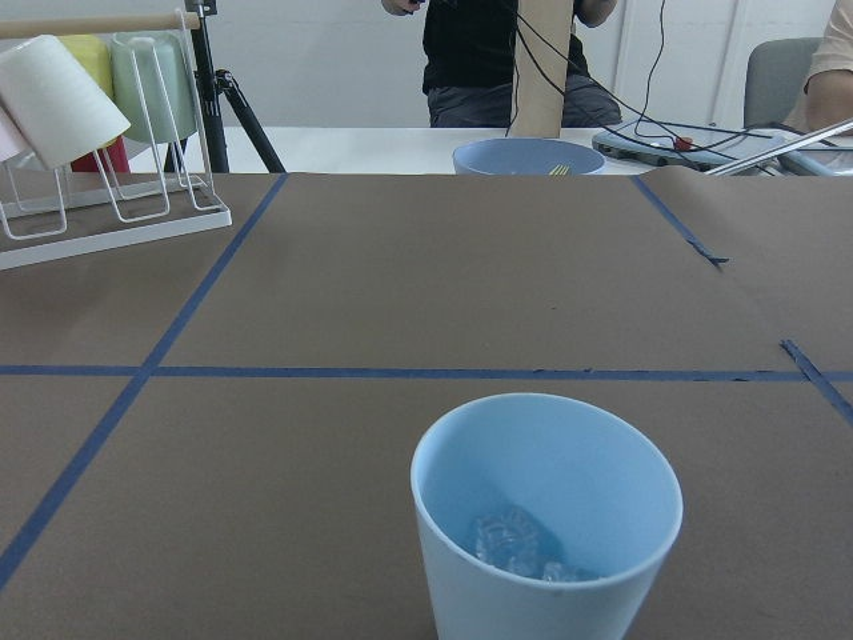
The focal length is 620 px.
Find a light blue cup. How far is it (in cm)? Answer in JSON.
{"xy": [555, 456], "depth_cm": 21.3}
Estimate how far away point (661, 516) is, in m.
0.181
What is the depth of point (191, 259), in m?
0.512
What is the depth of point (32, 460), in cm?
30.4
